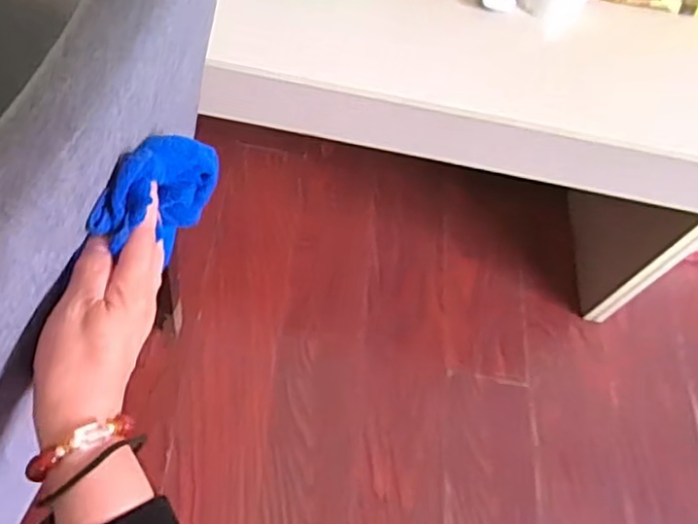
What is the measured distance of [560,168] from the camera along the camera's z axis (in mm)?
1358

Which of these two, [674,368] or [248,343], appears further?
[674,368]

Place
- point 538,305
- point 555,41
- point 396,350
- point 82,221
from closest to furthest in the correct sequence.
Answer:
point 82,221, point 555,41, point 396,350, point 538,305

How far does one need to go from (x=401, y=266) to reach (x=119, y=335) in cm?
105.8

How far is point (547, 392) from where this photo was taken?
4.460ft

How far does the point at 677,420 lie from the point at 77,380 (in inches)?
50.32

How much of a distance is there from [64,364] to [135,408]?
846 mm

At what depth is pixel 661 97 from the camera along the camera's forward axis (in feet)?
4.007

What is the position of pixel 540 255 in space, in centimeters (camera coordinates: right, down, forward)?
(37.2, -1.9, 148.8)

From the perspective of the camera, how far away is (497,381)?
4.377 ft

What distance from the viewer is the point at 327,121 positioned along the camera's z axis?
1490 mm

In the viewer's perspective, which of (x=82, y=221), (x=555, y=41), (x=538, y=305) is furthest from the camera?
(x=538, y=305)

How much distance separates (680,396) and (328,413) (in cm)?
66.5

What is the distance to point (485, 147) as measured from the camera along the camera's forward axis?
144.0cm

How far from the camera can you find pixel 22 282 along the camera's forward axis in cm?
31.4

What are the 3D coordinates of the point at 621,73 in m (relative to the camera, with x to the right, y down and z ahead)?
(0.439, -0.314, 1.216)

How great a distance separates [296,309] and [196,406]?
0.251 meters

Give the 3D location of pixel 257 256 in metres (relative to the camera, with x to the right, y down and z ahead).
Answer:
(-0.179, -0.013, 1.321)

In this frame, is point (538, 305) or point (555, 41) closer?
point (555, 41)

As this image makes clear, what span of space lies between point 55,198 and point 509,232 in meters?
1.276

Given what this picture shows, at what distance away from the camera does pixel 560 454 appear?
1.302 meters

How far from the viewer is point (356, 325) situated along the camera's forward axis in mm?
1304

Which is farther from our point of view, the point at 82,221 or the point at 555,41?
the point at 555,41
